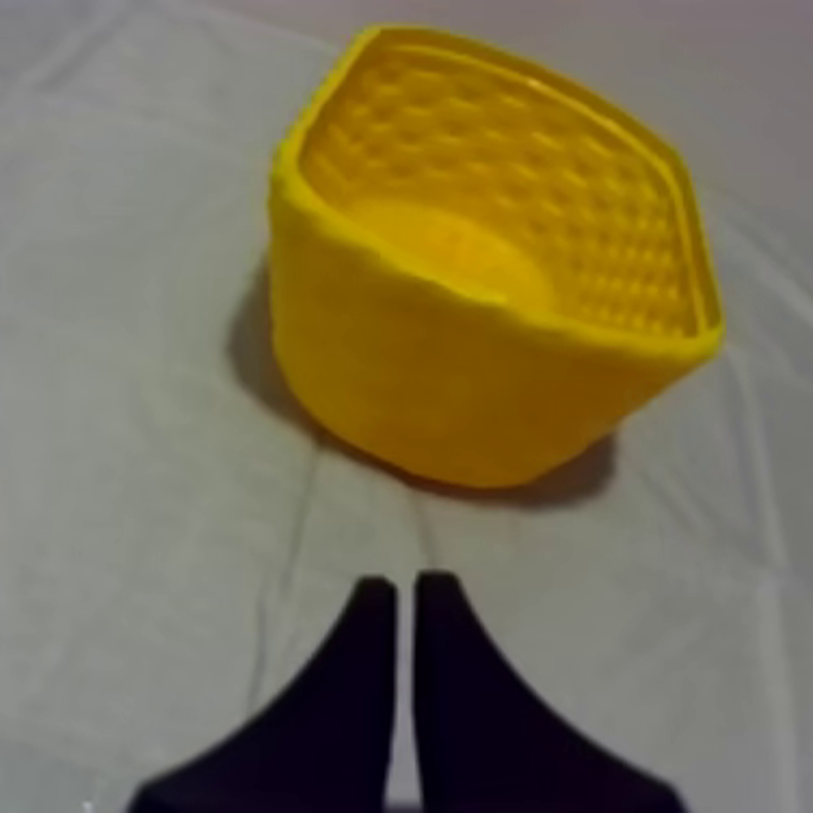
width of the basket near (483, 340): 0.159 m
